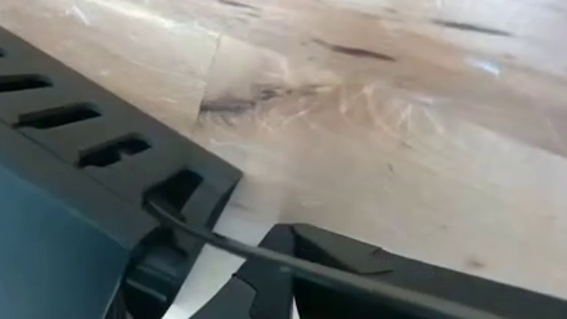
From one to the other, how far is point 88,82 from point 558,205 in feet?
0.382

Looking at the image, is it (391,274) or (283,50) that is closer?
(391,274)

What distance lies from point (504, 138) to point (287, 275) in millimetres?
58

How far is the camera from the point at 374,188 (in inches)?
4.05

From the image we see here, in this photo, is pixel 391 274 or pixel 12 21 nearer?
pixel 391 274

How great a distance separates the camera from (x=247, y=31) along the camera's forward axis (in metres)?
0.098

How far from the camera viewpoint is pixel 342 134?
10.1cm

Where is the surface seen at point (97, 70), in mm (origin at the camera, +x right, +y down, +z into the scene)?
(-50, -24, 108)

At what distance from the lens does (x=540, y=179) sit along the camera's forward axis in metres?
0.096

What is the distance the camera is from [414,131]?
9.8 centimetres

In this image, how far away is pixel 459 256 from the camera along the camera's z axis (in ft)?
0.340

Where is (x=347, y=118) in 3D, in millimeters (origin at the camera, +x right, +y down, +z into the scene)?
(15, -10, 100)

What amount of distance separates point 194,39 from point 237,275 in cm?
5.9

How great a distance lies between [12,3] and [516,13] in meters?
0.123

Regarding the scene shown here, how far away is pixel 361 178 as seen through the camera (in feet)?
0.338

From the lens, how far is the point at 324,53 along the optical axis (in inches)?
3.81

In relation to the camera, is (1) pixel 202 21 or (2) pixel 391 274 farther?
(1) pixel 202 21

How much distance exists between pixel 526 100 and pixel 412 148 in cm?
2.5

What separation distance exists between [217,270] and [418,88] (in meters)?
0.071

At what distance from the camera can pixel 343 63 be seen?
0.097m

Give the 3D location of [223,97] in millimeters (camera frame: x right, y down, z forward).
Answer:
(-15, -16, 103)
